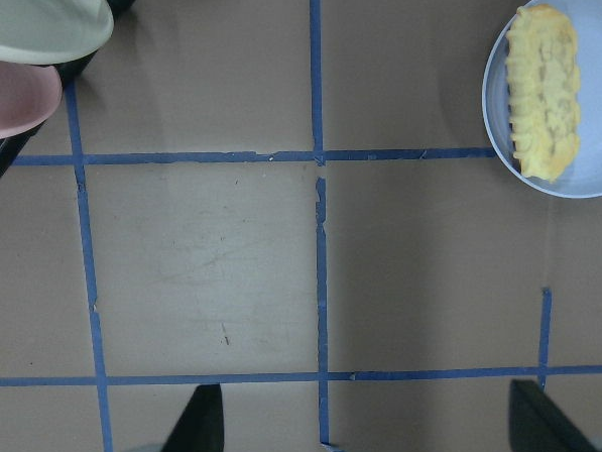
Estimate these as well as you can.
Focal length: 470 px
In the wrist cam view, is the bread up or down from where the gripper points, and by how much? Tell me briefly.
A correction of 16 centimetres up.
is the bread on the gripper's right side
Write 1 for yes and 0 for no.
1
Distance the end effector must still advance to come level with the bread? Tell me briefly.
About 28 centimetres along the axis.
